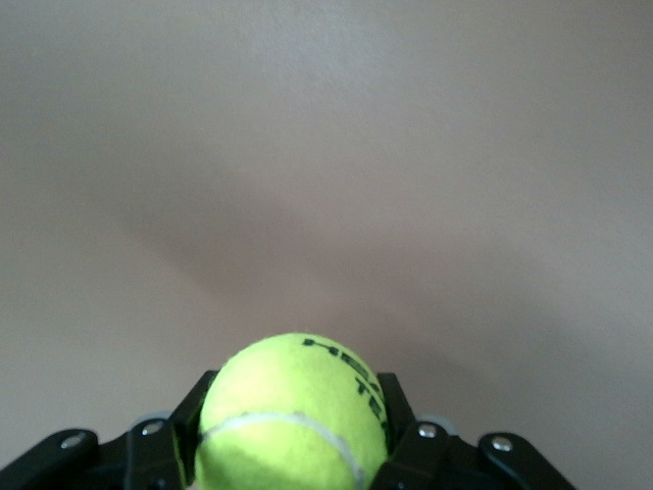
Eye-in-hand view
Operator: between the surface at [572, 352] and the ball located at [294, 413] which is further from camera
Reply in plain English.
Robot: Comparing the surface at [572, 352] with the ball located at [294, 413], the object at greater depth is the surface at [572, 352].
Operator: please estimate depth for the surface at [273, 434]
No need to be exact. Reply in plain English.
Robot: The surface at [273, 434] appears at a camera distance of 4 inches.
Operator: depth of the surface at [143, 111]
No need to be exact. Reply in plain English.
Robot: Along the camera's viewing axis, the surface at [143, 111] is 10 inches out.
